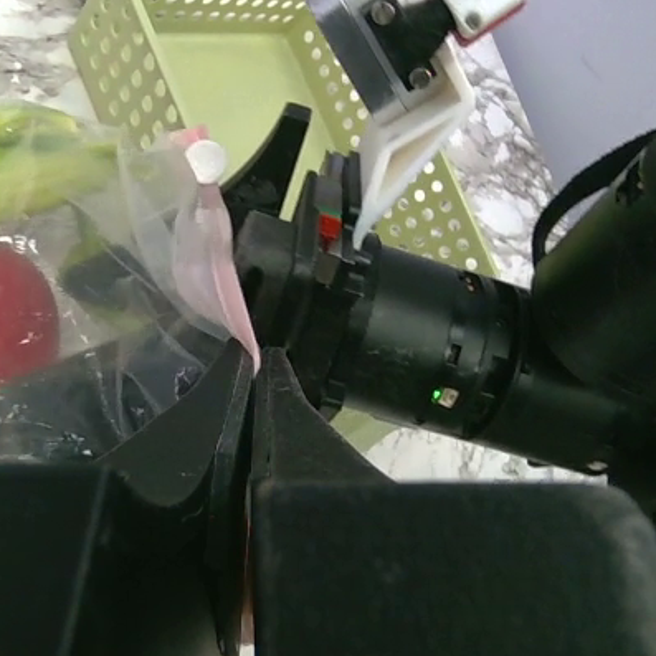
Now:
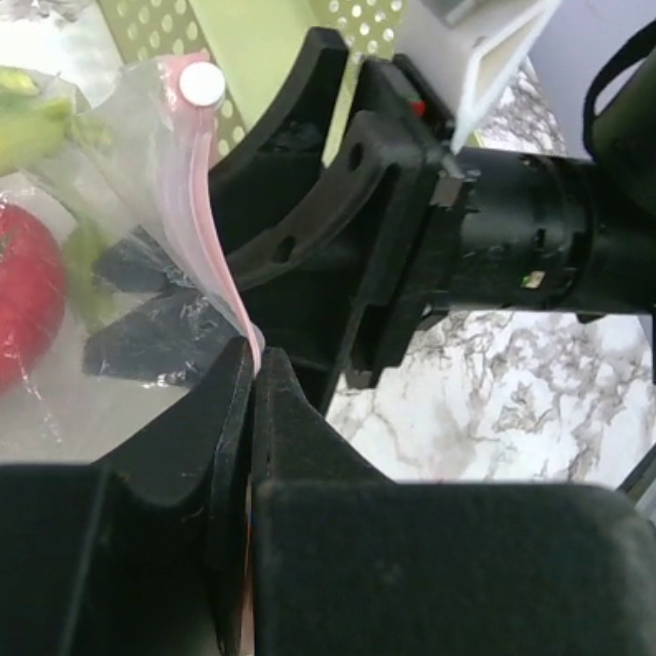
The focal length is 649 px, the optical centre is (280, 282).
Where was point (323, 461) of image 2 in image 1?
on the gripper
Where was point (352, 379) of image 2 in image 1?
hidden
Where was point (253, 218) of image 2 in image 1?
hidden
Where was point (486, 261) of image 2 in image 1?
moved
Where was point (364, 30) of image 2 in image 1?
[354, 97]
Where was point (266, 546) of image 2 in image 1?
on the gripper
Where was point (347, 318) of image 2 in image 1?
hidden
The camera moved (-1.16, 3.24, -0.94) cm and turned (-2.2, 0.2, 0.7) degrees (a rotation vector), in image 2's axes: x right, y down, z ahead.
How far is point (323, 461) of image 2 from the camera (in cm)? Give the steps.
In image 1: it moves with the camera, so can't triangulate
Depth ≈ 8.1 cm
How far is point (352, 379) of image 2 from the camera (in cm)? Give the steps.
In image 1: hidden, so can't triangulate
Depth ≈ 21.5 cm
